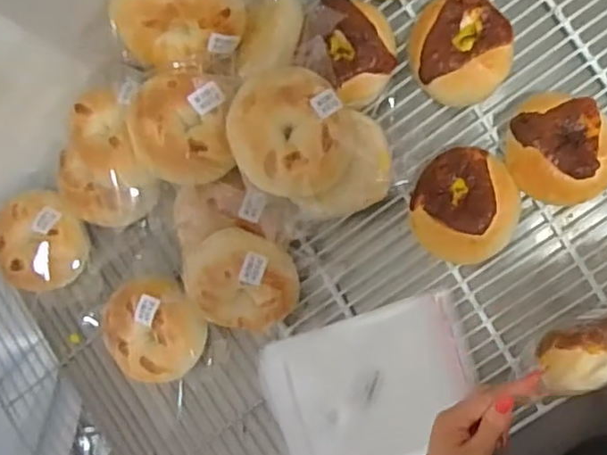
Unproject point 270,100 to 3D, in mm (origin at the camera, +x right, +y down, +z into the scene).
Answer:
(-22, -109, 582)

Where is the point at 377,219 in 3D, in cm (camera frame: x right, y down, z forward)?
(8.1, -0.7, 65.3)

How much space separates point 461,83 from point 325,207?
17.4 cm

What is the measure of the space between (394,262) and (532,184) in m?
0.18

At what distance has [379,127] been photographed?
629 mm

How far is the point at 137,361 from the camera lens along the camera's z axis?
2.235 feet

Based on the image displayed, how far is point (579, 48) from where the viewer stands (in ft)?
1.94

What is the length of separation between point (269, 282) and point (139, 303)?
143 millimetres

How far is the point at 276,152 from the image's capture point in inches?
22.81

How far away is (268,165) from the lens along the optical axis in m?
0.58

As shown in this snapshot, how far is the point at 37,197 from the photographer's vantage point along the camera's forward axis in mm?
746

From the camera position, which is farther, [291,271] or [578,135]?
[291,271]

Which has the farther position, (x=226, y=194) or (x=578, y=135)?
(x=226, y=194)

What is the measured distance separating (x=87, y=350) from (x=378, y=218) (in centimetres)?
36.5

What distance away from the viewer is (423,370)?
1.995 ft

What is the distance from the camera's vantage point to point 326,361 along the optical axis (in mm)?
635

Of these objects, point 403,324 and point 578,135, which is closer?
point 578,135

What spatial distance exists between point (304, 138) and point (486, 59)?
0.607 ft

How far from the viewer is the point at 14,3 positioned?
58.7cm

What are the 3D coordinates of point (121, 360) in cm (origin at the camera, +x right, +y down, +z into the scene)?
(-17.8, 14.1, 69.0)

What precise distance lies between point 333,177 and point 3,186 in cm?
39.9
